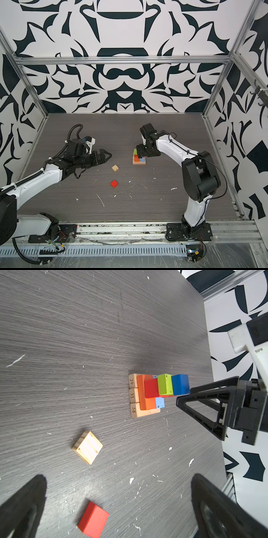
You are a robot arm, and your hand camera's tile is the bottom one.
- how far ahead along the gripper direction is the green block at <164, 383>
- 152 millimeters
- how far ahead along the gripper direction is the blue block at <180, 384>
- 150 millimeters
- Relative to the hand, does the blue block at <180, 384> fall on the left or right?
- right
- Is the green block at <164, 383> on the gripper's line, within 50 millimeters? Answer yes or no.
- no
